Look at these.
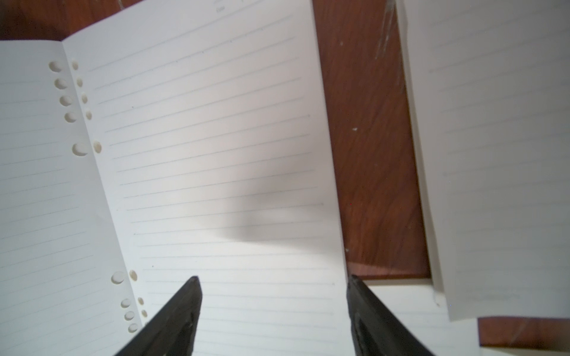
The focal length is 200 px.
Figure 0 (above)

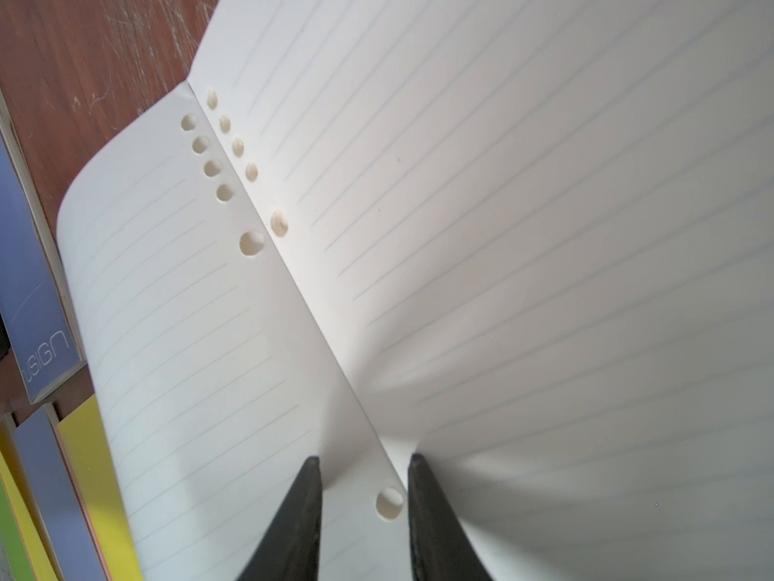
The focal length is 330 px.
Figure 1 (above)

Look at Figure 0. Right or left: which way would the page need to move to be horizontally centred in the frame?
Right
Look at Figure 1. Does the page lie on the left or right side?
Left
